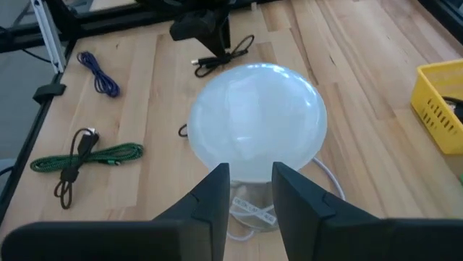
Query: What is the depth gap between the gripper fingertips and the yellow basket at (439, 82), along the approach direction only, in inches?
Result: approx. 8.6 in
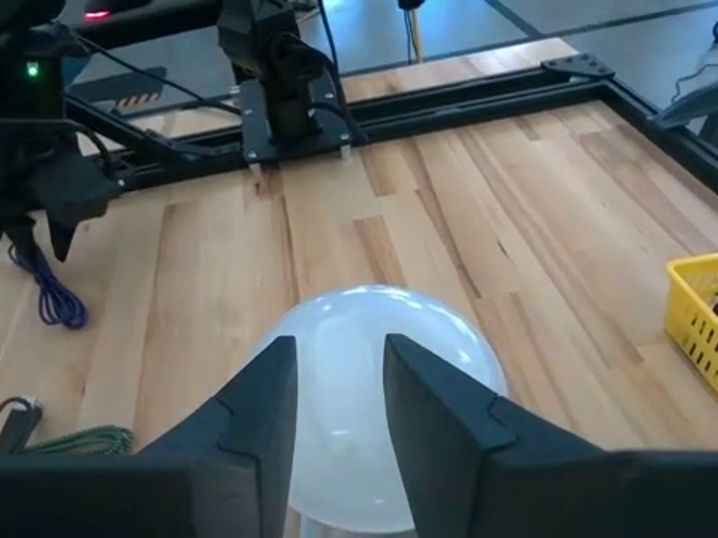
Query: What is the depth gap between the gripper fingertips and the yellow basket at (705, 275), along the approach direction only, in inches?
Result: approx. 8.1 in
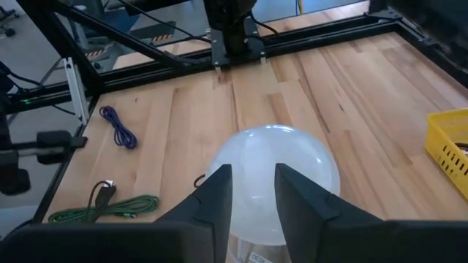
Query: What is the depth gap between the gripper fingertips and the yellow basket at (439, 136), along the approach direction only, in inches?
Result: approx. 6.9 in
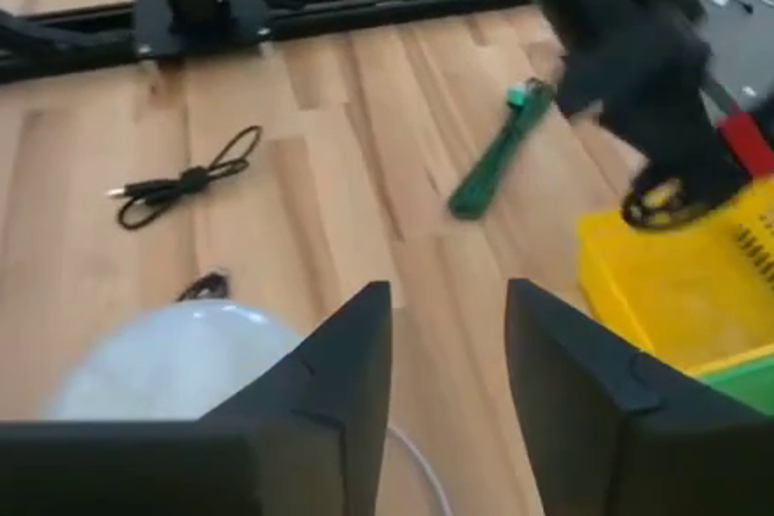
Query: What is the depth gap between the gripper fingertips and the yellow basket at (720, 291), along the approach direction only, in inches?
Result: approx. 9.8 in
